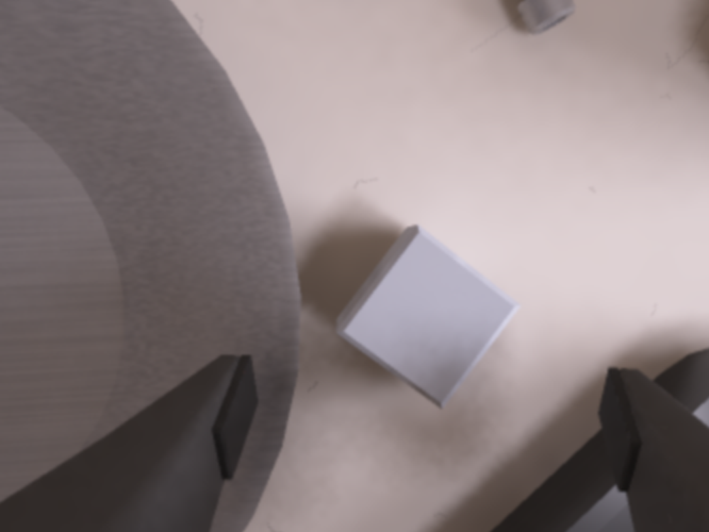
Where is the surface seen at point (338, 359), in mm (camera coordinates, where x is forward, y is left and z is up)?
(175, 4, -24)

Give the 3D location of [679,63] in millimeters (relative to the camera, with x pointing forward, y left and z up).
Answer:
(173, -84, 53)

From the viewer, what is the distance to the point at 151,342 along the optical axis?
167 mm

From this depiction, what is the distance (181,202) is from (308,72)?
44 mm

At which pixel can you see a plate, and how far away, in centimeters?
[19, 253], 16.9 centimeters

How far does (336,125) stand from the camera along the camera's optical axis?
173 millimetres

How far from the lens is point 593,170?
0.570 ft

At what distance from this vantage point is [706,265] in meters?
0.175

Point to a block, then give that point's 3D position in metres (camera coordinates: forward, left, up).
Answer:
[427, 315], at (0.146, -0.015, -0.011)

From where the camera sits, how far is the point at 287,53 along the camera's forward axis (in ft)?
0.565

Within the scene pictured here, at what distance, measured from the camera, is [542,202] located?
174 millimetres

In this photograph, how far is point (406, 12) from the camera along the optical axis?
172 millimetres

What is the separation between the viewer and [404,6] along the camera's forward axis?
0.565 feet
